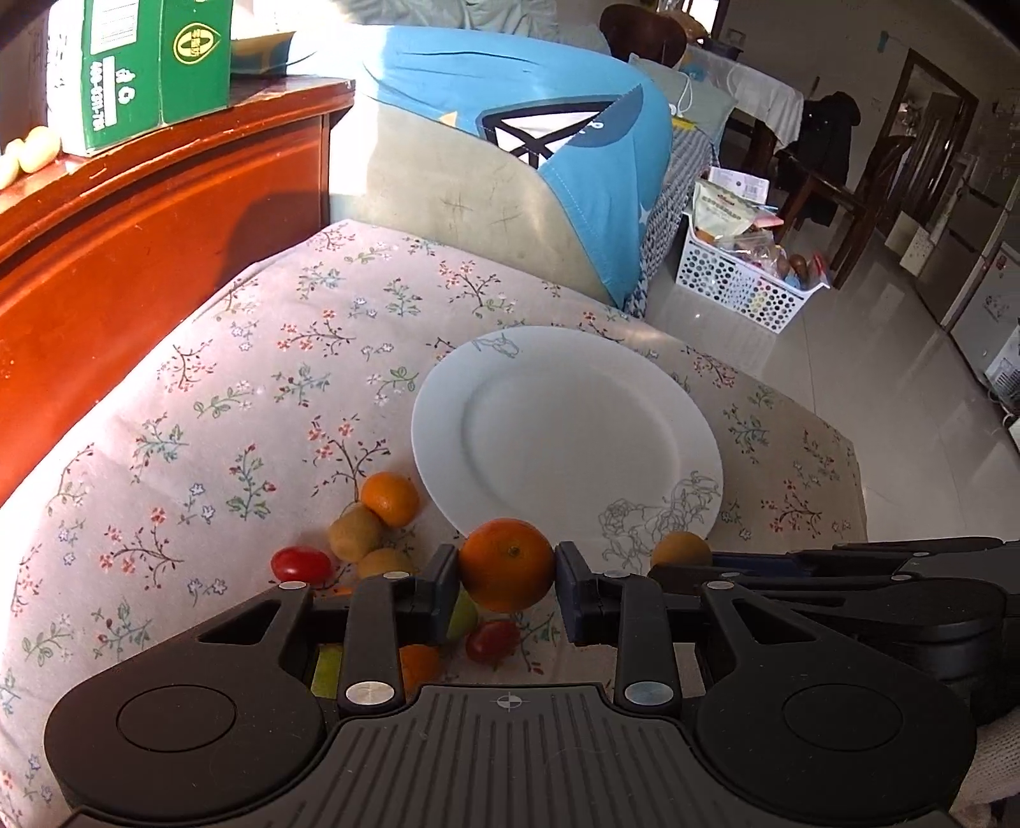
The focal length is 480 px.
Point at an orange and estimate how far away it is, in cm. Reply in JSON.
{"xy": [508, 564], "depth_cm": 13.8}
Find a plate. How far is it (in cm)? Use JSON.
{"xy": [558, 429], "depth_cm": 30.7}
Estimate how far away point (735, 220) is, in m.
1.007
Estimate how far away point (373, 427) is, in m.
0.286
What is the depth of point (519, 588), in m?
0.137
